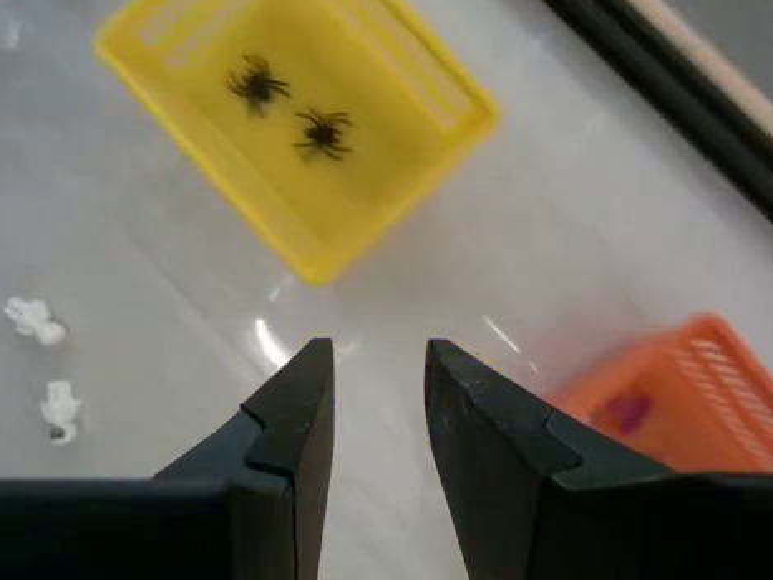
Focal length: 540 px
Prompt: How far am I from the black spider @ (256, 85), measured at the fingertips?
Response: 22.4 centimetres

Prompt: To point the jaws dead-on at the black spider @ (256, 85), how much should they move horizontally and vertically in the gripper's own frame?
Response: left: 5.5 centimetres and up: 5.2 centimetres

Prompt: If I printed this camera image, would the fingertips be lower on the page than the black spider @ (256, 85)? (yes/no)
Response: yes

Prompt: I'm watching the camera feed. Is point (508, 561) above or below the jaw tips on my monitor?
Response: below

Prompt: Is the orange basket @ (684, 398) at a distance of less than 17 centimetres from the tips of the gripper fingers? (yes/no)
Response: no

